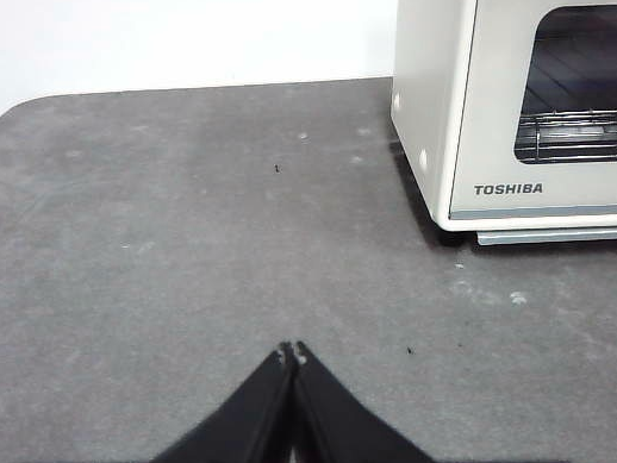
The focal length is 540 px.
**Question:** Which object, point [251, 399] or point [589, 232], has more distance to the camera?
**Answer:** Point [589, 232].

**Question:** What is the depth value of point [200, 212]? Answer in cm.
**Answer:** 44.2 cm.

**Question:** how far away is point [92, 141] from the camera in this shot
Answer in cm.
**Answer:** 59.0 cm.

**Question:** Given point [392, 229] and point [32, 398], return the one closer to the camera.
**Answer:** Point [32, 398].

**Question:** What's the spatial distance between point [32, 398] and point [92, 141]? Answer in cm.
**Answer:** 37.5 cm.

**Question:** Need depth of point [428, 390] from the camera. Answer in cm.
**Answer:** 27.3 cm.

